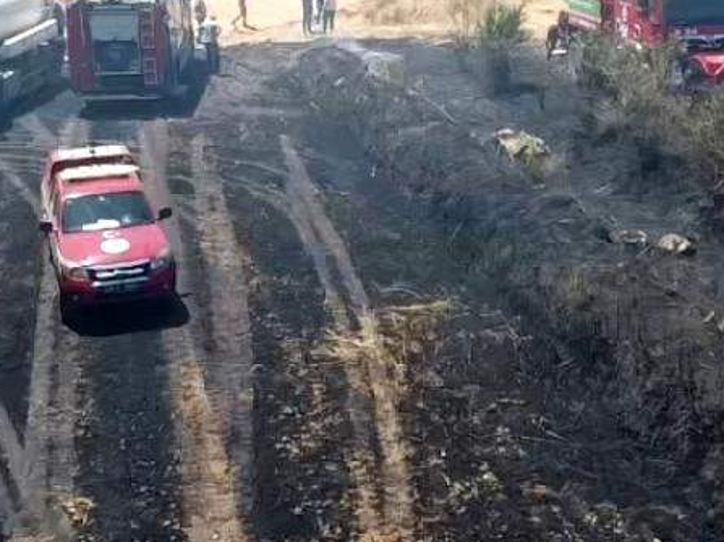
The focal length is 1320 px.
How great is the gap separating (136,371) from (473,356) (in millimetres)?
4480

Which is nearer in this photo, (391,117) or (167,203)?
(167,203)

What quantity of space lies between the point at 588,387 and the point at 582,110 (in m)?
11.5

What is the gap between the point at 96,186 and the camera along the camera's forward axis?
20.3 m

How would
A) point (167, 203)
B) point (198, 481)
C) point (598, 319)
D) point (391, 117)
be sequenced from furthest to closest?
point (391, 117)
point (167, 203)
point (598, 319)
point (198, 481)

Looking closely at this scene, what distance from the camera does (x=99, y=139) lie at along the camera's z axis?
28838 mm

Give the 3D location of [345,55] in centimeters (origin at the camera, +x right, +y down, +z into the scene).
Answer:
(-44, -577, 3520)

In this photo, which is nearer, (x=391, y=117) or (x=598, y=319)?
(x=598, y=319)

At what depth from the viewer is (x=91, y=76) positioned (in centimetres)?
3145

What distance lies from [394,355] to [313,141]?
1180cm

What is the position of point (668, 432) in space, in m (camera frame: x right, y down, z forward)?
(3.53, 1.86, 15.53)

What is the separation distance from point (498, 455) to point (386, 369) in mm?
2615

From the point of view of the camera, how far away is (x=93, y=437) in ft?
51.9

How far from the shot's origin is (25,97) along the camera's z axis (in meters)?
33.1

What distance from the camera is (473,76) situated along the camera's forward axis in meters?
31.6

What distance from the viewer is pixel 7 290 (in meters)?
20.5

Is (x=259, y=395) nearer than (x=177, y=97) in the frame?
Yes

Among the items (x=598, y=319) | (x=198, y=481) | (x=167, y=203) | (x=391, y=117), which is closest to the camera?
(x=198, y=481)

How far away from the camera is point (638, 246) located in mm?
20208

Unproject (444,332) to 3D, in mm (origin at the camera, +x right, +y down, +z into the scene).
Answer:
(1142, 848, 18509)

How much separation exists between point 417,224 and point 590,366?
21.8 feet

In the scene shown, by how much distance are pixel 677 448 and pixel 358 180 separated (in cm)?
1199

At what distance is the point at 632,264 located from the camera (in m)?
19.5
